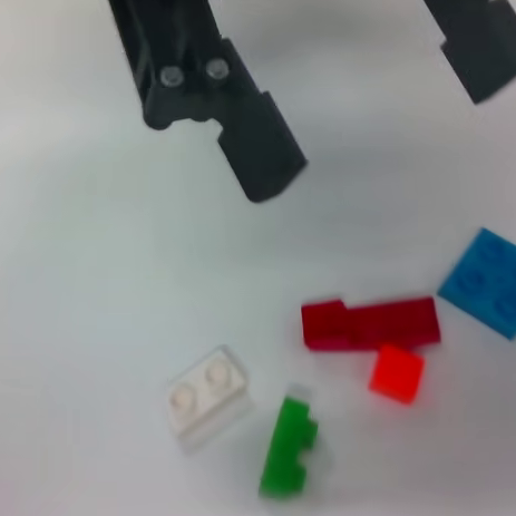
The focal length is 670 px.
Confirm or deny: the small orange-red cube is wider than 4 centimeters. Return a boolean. False
